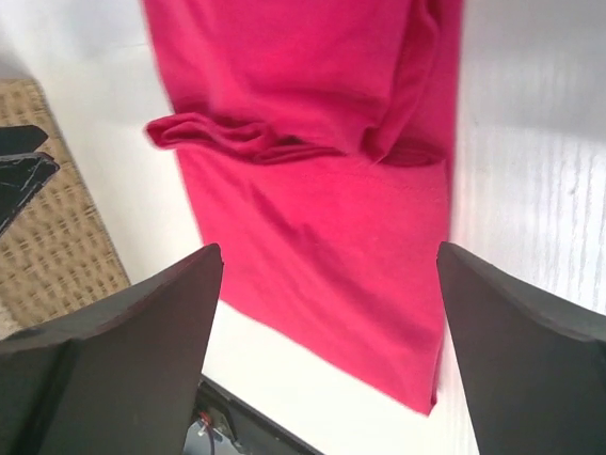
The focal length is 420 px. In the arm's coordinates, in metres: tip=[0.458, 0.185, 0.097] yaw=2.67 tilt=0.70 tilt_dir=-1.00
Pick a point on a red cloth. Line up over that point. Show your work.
Red cloth: pixel (306, 57)
Where the gripper would land: (426, 166)
Offset right in the image: about -0.073 m
Offset up in the image: about 0.044 m
Image right, in the arm's axes = (cos(yaw), sin(yaw)) = (cos(2.67), sin(2.67)) = (-0.891, 0.454)
Image up, in the arm's axes = (-sin(yaw), cos(yaw)) = (-0.454, -0.891)
Move = offset right * image right + offset up * image up = -0.073 * (-0.891, 0.454) + 0.044 * (-0.454, -0.891) = (0.045, -0.072) m
Target = tip + move = (0.458, 0.185) + (0.045, -0.072) = (0.503, 0.113) m
Distance to move = sqrt(0.045^2 + (-0.072)^2) = 0.085 m
Lined up before the move (within 0.02 m)? 0.085 >= 0.02, so no
